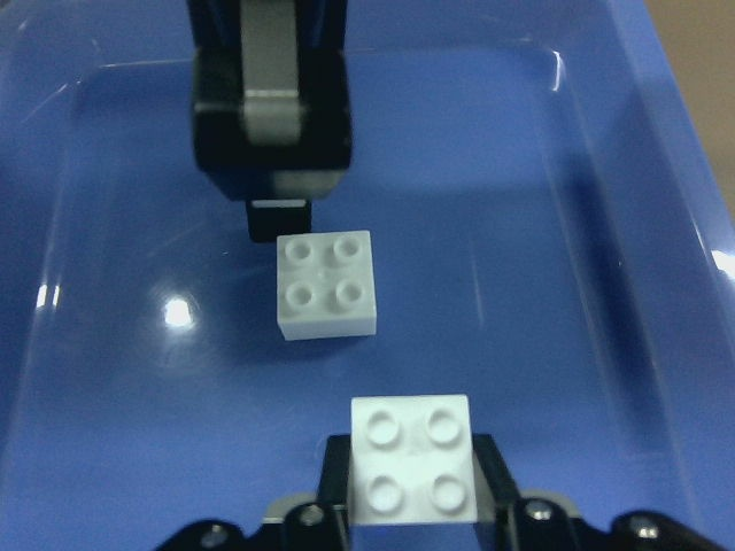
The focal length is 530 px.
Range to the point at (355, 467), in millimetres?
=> 136
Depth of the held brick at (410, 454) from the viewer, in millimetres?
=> 137
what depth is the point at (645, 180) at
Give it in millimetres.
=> 193
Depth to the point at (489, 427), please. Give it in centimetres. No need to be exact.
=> 18
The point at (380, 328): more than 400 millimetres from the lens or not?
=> No.
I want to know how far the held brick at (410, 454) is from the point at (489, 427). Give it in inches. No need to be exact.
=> 2
